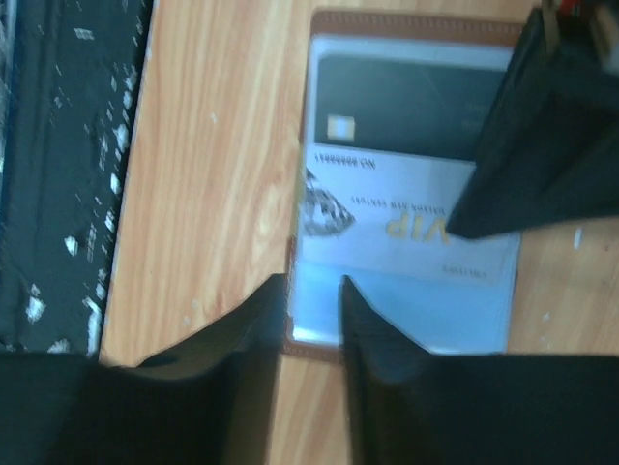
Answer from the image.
In this picture, how far from the camera is the spot at pixel (427, 175)?
0.171 meters.
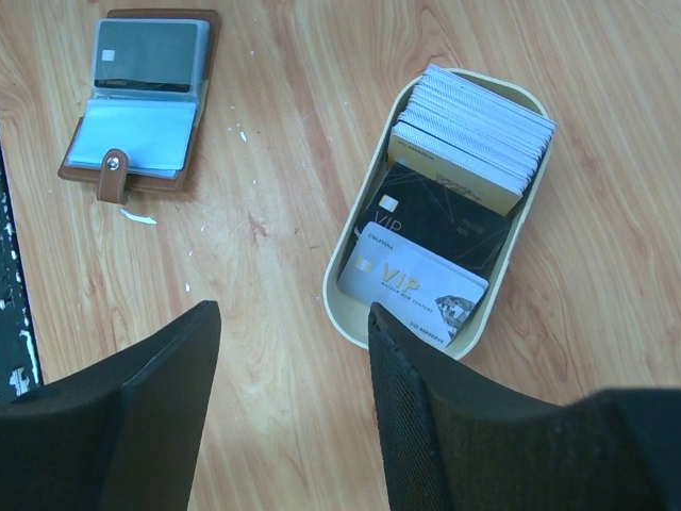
In this picture, how far from the camera is the spot at pixel (362, 339)?
0.301 meters.
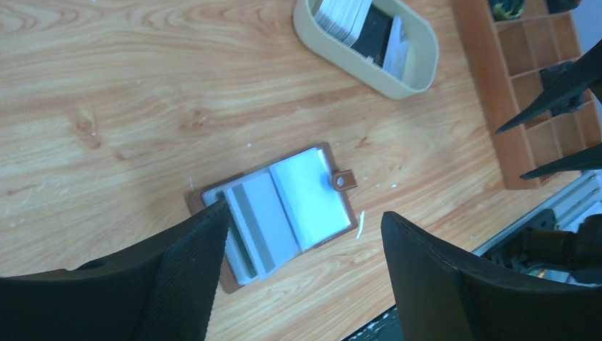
In this picture, how far from the camera is the spot at pixel (240, 251)?
0.288 meters.
